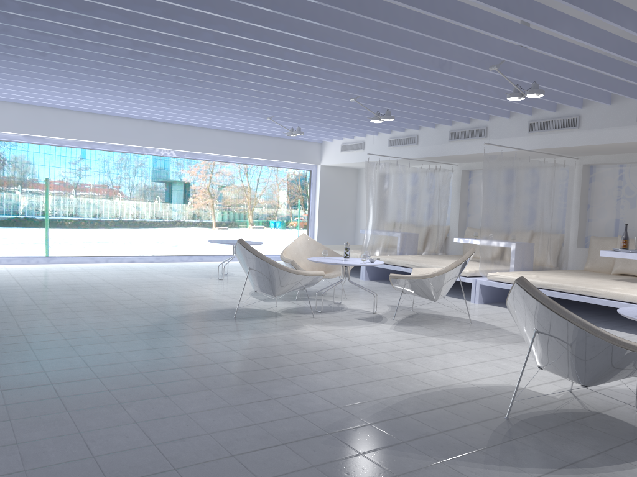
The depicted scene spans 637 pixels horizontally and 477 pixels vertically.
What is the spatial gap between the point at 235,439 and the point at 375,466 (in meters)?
0.65

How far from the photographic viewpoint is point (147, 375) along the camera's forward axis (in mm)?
3358

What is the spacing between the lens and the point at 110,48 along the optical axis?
5296 mm

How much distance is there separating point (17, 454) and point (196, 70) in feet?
14.5

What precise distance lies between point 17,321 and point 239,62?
3.22 m

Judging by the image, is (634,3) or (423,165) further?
(423,165)

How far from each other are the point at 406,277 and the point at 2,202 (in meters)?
7.93

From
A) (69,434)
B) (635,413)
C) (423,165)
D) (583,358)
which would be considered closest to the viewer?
(69,434)

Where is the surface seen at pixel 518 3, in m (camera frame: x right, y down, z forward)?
(1.37, -1.62, 3.79)

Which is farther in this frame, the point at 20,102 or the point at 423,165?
the point at 423,165

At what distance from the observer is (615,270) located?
7.12 meters

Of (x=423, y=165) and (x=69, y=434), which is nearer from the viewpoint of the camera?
(x=69, y=434)

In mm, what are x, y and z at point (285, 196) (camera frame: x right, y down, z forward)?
(-788, -994, 13056)

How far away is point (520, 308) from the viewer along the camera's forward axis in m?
2.97

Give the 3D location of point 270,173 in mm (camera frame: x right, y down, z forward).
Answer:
(-1104, -1508, 12794)

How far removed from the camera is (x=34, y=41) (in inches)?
206

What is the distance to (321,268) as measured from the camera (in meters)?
6.99

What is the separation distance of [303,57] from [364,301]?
113 inches

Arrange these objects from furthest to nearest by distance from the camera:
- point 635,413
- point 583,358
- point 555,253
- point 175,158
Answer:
point 175,158 > point 555,253 > point 635,413 > point 583,358

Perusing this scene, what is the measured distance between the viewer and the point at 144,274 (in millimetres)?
8039

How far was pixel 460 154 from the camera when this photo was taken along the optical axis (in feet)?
27.4

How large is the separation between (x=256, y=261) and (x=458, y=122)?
4.65 m

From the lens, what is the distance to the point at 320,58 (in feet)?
17.7
